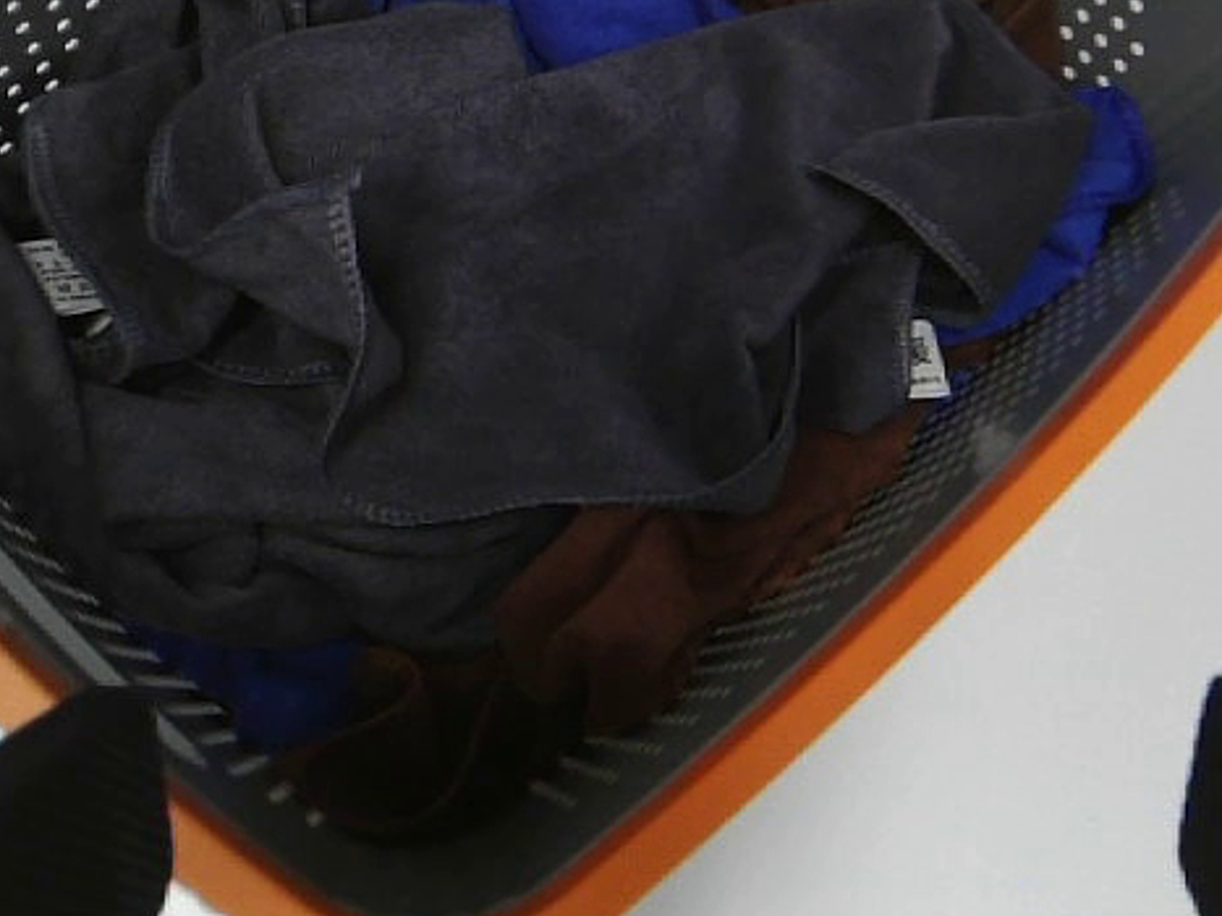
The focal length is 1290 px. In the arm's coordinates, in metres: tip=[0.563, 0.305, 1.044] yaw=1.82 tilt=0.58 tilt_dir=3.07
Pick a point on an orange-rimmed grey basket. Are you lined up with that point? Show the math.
Orange-rimmed grey basket: at (1207, 45)
Where the gripper would land: (476, 709)
Gap right in the image ~ 0.211 m
Gap up in the image ~ 0.201 m
Image right, in the arm's axes = (cos(yaw), sin(yaw)) = (cos(1.82), sin(1.82)) = (-0.247, 0.969)
Image up, in the arm's axes = (-sin(yaw), cos(yaw)) = (-0.969, -0.247)
Move = gap right * image right + gap up * image up = 0.211 * (-0.247, 0.969) + 0.201 * (-0.969, -0.247) = (-0.247, 0.155) m
New position = tip + move = (0.563, 0.305) + (-0.247, 0.155) = (0.316, 0.460) m
Distance to move = sqrt((-0.247)**2 + 0.155**2) = 0.292 m
Lined up (within 0.02 m)? 0.292 >= 0.02, so no
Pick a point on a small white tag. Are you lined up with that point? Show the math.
Small white tag: at (925, 357)
Where the gripper would land: (476, 709)
Gap right in the image ~ 0.136 m
Gap up in the image ~ 0.109 m
Image right, in the arm's axes = (cos(yaw), sin(yaw)) = (cos(1.82), sin(1.82)) = (-0.247, 0.969)
Image up, in the arm's axes = (-sin(yaw), cos(yaw)) = (-0.969, -0.247)
Move = gap right * image right + gap up * image up = 0.136 * (-0.247, 0.969) + 0.109 * (-0.969, -0.247) = (-0.139, 0.105) m
New position = tip + move = (0.563, 0.305) + (-0.139, 0.105) = (0.424, 0.410) m
Distance to move = sqrt((-0.139)**2 + 0.105**2) = 0.174 m
Lined up (within 0.02 m)? 0.174 >= 0.02, so no
